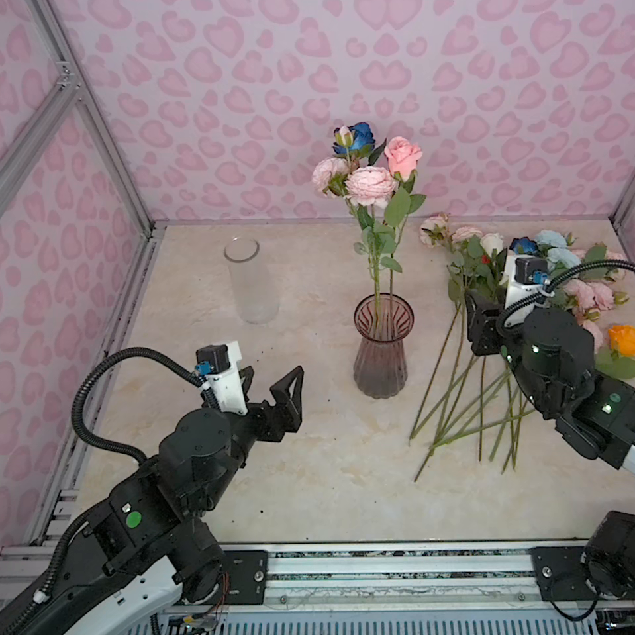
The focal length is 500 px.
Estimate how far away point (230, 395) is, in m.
0.612
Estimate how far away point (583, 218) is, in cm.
126.8
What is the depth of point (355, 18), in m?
0.907
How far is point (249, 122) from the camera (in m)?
1.059
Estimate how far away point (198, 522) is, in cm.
68.7
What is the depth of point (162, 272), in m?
1.150
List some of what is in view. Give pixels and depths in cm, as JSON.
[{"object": "pink peony stem in vase", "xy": [363, 186], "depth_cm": 72.0}, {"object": "pink rose bud spray", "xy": [436, 230], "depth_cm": 116.7}, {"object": "tall clear ribbed glass vase", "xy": [244, 249], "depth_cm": 91.8}, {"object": "pink ribbed glass vase", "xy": [383, 320], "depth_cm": 84.8}]
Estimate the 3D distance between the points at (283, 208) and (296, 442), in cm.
58.9
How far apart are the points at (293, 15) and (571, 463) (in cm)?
93.1
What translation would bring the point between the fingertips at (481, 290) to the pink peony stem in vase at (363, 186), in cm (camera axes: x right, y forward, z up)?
-17.6, -1.8, 15.2
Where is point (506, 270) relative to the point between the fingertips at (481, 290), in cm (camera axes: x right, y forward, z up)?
0.7, -9.6, 3.1
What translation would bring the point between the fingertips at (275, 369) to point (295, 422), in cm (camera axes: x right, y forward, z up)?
3.8, -7.9, -5.1
